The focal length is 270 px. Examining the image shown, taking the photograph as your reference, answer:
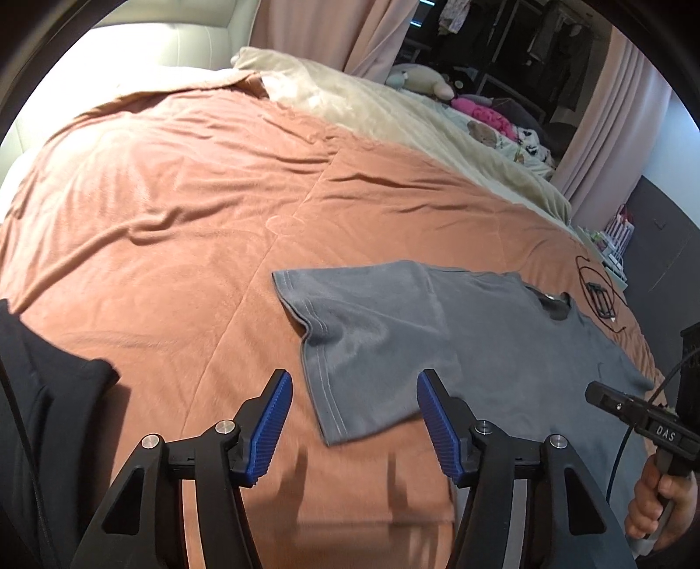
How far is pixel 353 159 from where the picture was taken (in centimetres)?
53.0

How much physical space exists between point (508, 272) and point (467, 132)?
47.30 inches

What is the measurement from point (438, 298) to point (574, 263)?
2.054 ft

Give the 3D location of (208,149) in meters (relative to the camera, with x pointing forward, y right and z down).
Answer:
(0.362, -0.249, -0.266)

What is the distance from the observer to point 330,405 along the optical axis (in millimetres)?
204

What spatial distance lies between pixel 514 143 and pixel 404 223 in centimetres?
142.7

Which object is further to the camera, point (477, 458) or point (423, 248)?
point (423, 248)

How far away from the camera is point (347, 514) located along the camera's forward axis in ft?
0.489

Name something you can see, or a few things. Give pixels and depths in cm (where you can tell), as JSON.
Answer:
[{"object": "cream blanket", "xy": [394, 105], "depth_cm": 72.9}, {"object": "black cable", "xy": [595, 289]}, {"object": "grey tee", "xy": [460, 342], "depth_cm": 29.2}, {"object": "orange sheet", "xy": [166, 228], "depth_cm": 27.2}]

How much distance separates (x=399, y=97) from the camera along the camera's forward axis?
77.6cm

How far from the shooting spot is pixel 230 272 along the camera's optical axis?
26.9cm

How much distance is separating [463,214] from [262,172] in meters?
0.411

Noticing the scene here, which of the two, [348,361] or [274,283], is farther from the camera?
[274,283]

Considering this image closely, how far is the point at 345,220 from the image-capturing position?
1.305 ft

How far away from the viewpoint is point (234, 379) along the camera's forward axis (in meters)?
0.197

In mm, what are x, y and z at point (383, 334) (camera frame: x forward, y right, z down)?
(262, 30, 31)

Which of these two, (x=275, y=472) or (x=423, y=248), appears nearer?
(x=275, y=472)

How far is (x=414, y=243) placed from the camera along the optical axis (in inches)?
16.21
